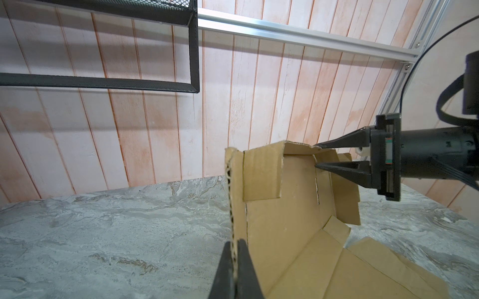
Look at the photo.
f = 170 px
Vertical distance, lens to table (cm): 30.1
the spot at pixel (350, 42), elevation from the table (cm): 37.4
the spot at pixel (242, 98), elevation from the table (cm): 22.0
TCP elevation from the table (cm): 21.3
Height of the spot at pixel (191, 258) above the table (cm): 0.0
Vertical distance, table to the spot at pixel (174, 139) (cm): 11.6
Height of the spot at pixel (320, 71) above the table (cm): 29.9
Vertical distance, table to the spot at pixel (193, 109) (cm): 19.1
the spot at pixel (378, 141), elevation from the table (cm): 23.5
